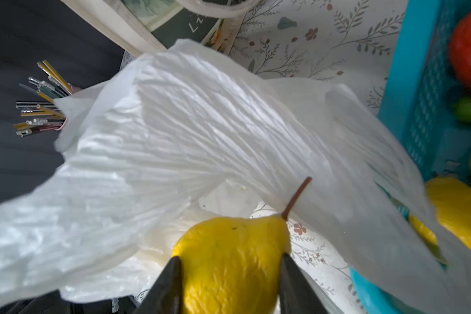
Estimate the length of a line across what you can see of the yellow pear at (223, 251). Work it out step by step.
Physical size ≈ 4.1 cm
Edges: (180, 239), (280, 267)
Size in pixels = √((280 - 180)² + (267 - 239)²) = 104 px
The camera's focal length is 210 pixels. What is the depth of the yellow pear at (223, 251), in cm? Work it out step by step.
Depth = focal length · physical size / size in pixels = 210 · 4.1 / 104 = 8.3 cm
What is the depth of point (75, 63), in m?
0.54
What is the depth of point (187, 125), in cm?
9.0
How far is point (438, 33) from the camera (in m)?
0.14
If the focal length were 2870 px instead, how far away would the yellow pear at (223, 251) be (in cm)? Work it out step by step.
Depth = focal length · physical size / size in pixels = 2870 · 4.1 / 104 = 113.1 cm
